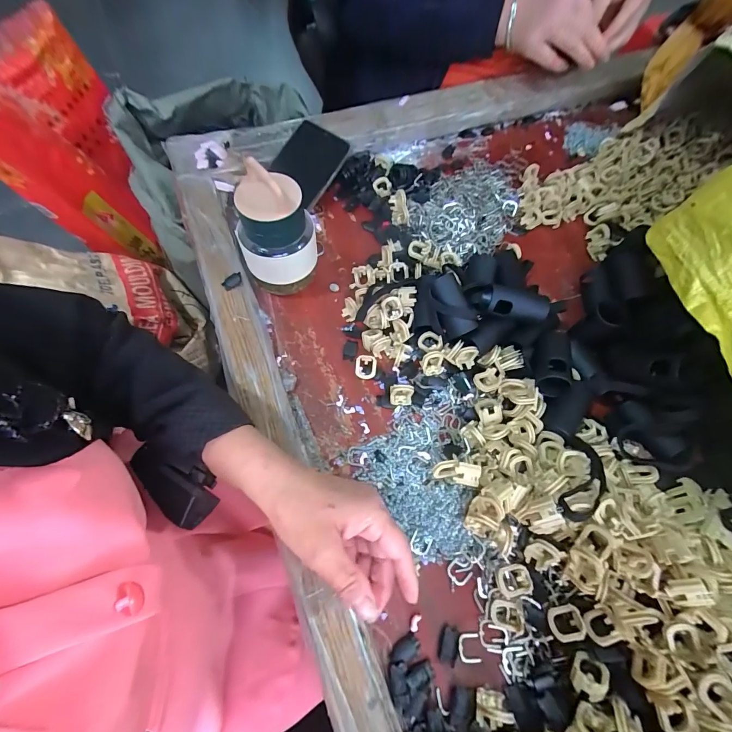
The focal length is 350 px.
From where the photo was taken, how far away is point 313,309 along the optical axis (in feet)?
1.316

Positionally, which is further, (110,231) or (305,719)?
(110,231)

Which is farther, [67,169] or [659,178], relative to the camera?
[67,169]

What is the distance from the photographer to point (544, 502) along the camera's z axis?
0.269m

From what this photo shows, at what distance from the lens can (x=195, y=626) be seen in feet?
0.908

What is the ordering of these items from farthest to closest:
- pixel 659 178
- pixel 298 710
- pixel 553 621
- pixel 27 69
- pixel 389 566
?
pixel 27 69 > pixel 659 178 > pixel 298 710 > pixel 553 621 > pixel 389 566

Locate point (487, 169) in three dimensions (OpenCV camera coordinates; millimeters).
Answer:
(173, -280, 493)

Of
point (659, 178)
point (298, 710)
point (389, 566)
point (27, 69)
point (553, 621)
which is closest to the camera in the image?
point (389, 566)

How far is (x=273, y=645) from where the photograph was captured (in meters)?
0.348

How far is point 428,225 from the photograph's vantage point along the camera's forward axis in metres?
0.429

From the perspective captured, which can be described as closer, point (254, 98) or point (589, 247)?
point (589, 247)

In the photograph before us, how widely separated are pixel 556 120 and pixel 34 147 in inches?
35.33

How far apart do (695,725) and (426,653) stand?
0.569ft

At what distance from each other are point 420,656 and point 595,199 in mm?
554

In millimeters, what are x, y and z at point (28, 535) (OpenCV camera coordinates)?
(-133, 67, 137)

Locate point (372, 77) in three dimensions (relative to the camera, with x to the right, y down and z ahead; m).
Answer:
(0.013, -0.553, 0.665)

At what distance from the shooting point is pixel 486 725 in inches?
10.02

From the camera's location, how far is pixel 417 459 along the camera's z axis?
0.324 meters

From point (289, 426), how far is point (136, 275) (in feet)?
2.301

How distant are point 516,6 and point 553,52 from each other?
0.248ft

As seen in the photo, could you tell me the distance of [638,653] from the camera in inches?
9.87

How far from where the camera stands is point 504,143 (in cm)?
51.5

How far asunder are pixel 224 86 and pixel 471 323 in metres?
0.854
